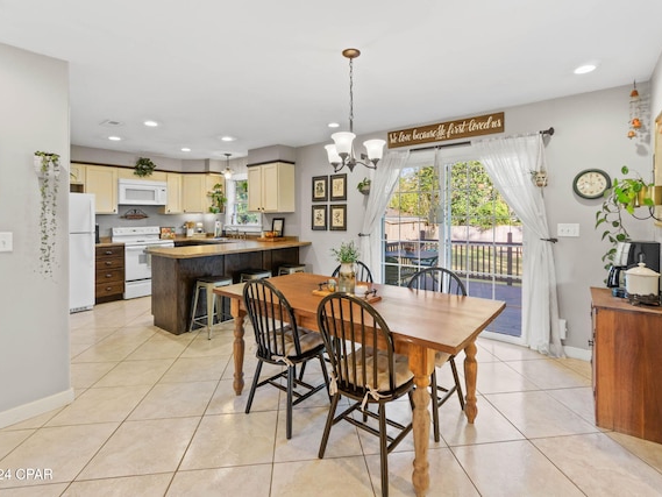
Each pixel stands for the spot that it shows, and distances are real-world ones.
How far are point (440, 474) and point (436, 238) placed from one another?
9.22 ft

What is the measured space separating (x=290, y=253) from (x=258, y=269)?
71 cm

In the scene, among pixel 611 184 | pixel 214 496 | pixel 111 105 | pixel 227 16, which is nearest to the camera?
pixel 214 496

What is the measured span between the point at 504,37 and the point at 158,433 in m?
3.34

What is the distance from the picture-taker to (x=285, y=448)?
2.08 metres

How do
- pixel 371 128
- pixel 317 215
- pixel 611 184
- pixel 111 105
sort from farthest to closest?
1. pixel 317 215
2. pixel 371 128
3. pixel 111 105
4. pixel 611 184

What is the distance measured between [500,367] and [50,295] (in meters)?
3.65

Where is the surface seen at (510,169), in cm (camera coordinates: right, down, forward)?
(183, -81, 359)

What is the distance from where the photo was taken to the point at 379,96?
10.9 feet

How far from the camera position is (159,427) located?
2.31 metres

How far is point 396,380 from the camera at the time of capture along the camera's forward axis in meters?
1.86

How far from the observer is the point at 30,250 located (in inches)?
97.9

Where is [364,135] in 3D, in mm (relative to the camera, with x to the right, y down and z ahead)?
(455, -1508, 4746)

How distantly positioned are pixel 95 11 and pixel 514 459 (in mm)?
3443

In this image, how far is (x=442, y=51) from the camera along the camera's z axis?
246 cm

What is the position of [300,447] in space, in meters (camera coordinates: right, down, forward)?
(-0.17, 1.16, 2.09)

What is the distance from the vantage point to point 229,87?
10.5 feet

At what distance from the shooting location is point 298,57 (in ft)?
8.50

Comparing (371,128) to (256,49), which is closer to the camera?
(256,49)

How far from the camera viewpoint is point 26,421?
94.7 inches

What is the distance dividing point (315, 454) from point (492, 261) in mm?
2840

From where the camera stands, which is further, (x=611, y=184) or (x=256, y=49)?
(x=611, y=184)

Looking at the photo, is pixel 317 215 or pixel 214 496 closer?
pixel 214 496
